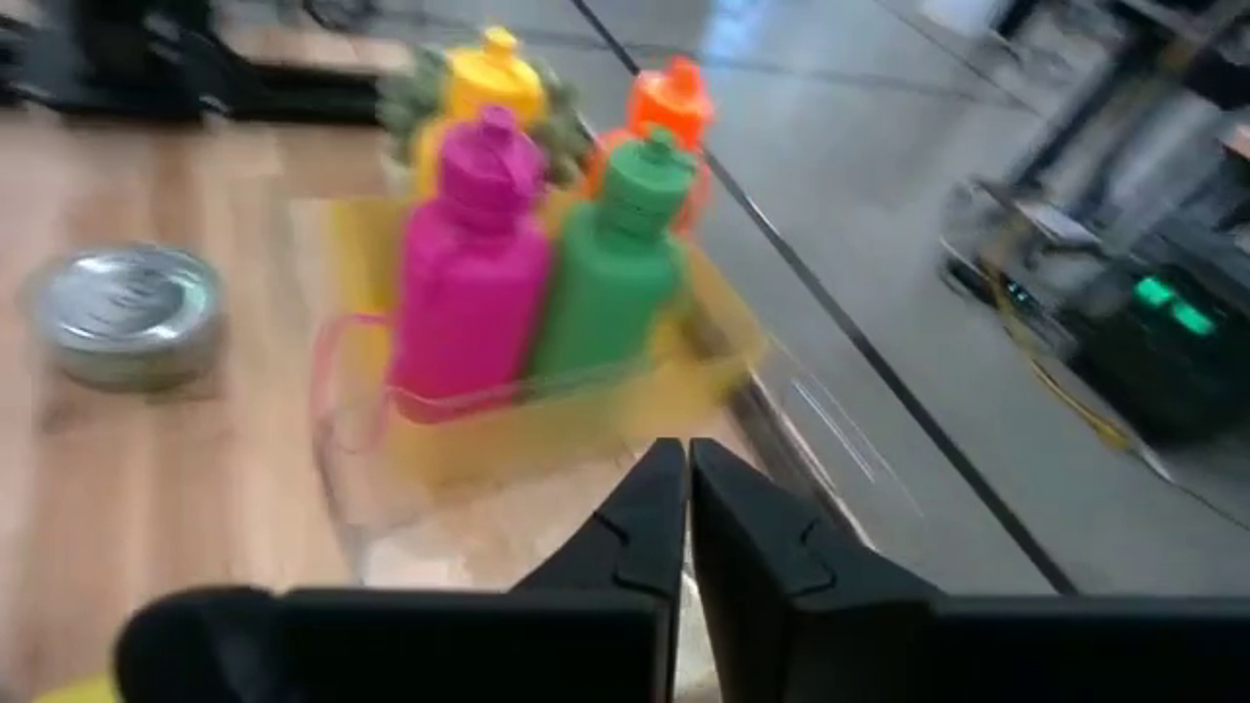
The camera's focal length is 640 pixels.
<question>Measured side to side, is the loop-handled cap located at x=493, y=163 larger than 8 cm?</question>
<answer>no</answer>
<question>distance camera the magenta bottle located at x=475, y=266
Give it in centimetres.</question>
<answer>approx. 29.2 cm</answer>
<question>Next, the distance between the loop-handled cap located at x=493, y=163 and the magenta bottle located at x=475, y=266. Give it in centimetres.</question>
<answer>approx. 4.9 cm</answer>
